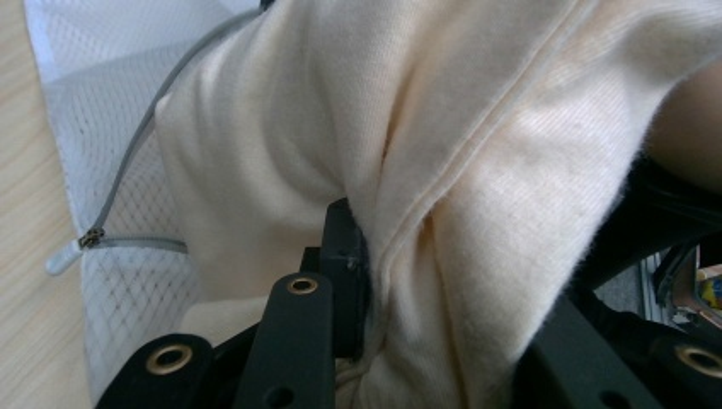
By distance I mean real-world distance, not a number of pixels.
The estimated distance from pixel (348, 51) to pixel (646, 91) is 0.06 m.
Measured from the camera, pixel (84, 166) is 0.23 m away.
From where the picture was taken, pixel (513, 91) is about 0.06 m away.
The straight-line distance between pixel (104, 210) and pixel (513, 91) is 0.24 m.
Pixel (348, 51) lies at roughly 0.08 m from the camera.
